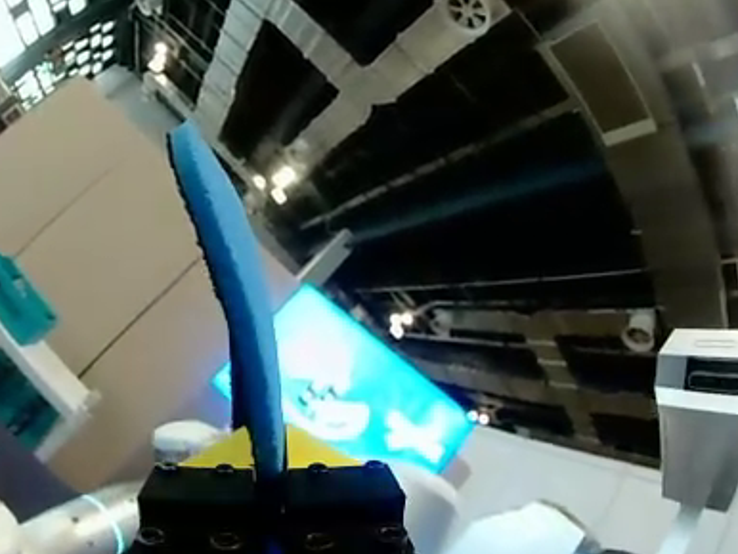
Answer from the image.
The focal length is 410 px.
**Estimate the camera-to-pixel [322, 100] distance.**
580 centimeters

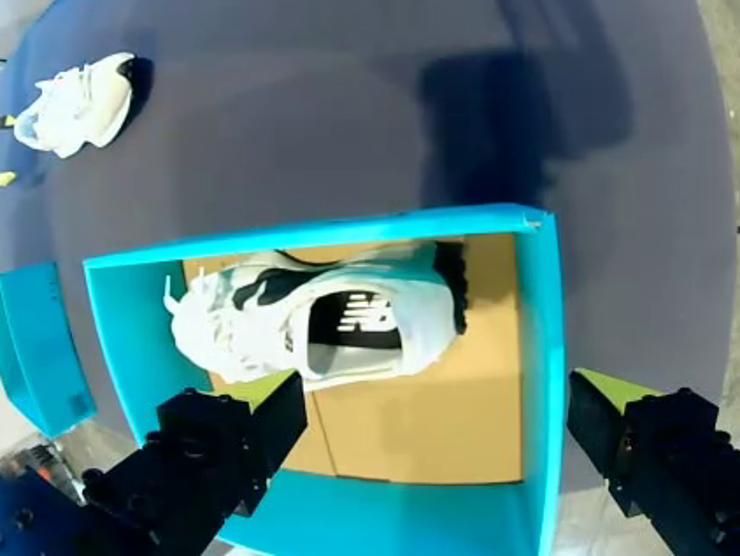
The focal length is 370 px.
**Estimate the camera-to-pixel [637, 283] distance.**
27 centimeters

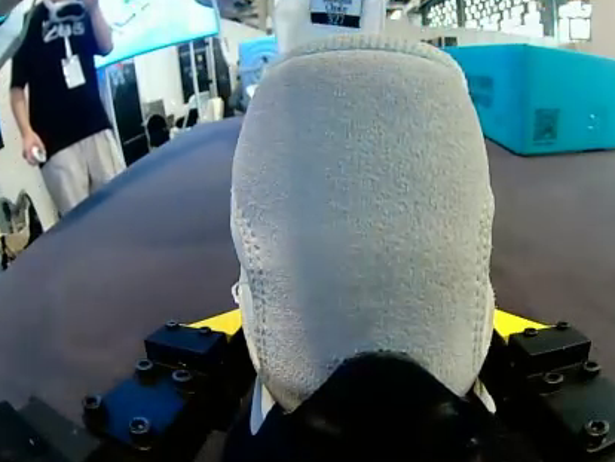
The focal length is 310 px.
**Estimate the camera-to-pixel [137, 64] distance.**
257 centimeters

